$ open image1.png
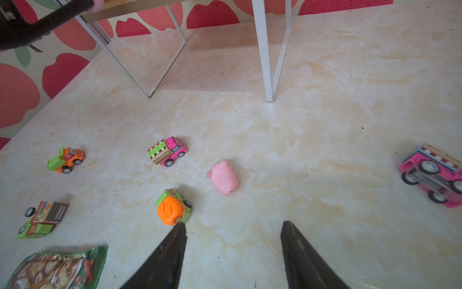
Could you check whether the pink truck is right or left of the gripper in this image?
right
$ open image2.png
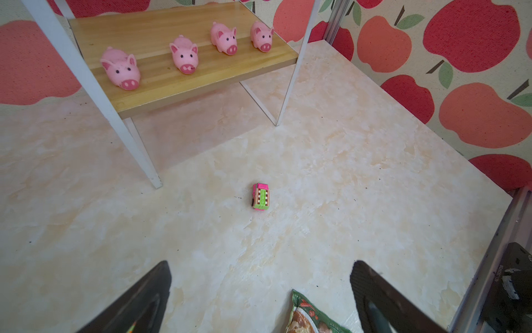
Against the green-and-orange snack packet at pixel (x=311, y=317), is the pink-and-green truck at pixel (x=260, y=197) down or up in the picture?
up
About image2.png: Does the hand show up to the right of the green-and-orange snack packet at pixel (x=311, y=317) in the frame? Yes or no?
no
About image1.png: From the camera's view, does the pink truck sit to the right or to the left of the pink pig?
right
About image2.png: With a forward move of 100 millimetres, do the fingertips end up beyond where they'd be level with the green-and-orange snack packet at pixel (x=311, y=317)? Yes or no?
yes
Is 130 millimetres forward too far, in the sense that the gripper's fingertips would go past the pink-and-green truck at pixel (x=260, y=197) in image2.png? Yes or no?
no
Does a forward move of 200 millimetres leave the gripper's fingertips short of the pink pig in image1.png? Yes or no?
no
